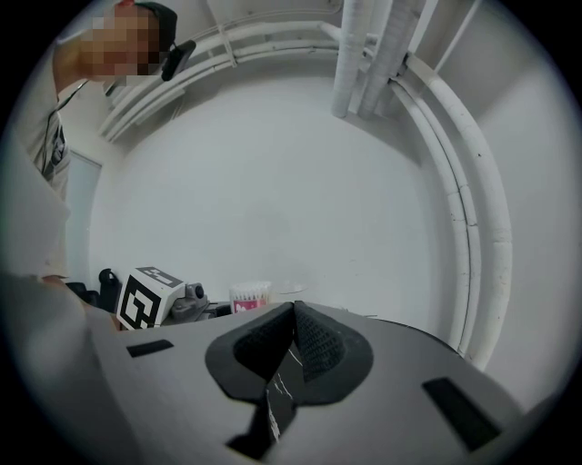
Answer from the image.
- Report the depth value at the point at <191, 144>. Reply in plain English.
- The point at <191, 144> has a depth from the camera of 89.6 cm.
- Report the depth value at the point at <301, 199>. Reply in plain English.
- The point at <301, 199> has a depth from the camera of 76.6 cm.
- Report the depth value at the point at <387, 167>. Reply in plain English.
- The point at <387, 167> has a depth from the camera of 75.4 cm.
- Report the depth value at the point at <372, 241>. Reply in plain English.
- The point at <372, 241> has a depth from the camera of 71.3 cm.
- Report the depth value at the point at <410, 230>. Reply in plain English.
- The point at <410, 230> has a depth from the camera of 69.8 cm.
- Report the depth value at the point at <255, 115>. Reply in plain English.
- The point at <255, 115> has a depth from the camera of 87.6 cm.
